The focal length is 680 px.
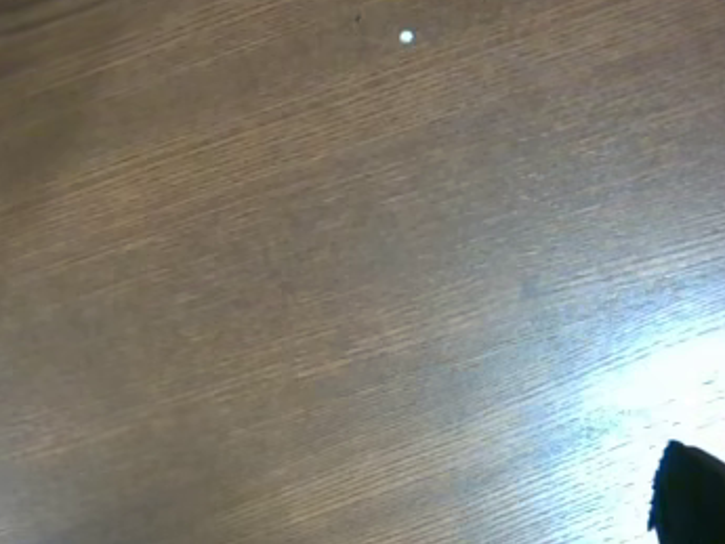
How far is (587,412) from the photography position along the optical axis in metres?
0.31

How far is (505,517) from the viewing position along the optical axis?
0.31 m

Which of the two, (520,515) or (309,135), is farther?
(520,515)

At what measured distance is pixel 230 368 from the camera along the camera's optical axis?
11.61 inches

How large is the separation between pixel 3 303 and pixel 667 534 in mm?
276

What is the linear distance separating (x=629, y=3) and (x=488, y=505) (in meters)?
0.22

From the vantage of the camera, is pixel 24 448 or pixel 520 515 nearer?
pixel 24 448

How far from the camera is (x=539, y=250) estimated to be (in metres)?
0.30

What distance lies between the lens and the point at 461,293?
0.30 metres

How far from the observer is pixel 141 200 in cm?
28.6

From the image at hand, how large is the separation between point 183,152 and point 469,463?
0.602ft

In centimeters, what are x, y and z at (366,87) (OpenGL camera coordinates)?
(0.1, 7.9, -29.1)

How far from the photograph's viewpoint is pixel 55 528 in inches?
11.54

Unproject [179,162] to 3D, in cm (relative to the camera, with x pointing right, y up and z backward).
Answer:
(-7.9, 4.7, -28.6)

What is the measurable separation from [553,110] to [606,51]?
0.03m

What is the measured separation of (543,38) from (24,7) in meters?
0.22

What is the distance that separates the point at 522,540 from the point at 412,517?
0.160 ft

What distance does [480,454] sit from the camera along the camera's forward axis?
30.8cm

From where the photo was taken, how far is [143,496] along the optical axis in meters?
0.30

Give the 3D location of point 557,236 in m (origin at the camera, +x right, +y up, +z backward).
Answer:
(0.082, 0.016, -0.304)
